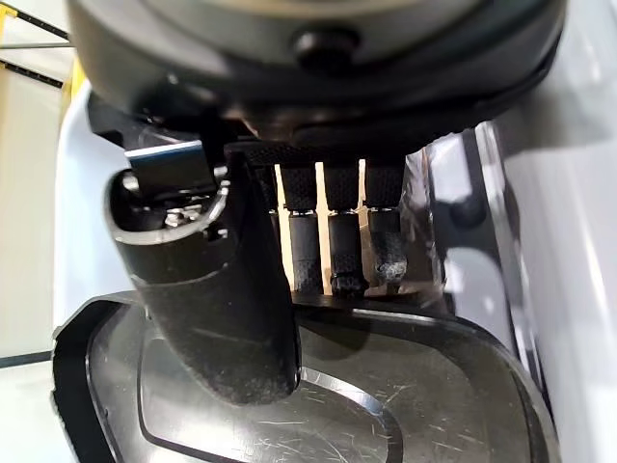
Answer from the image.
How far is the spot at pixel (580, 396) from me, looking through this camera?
10.7 cm.
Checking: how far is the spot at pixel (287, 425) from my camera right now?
12.6 cm.
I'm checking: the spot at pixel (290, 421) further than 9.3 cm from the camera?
Yes.
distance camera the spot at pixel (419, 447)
10.3 cm.
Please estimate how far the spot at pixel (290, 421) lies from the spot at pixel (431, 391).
6.1 cm.
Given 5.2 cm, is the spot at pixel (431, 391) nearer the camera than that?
No.
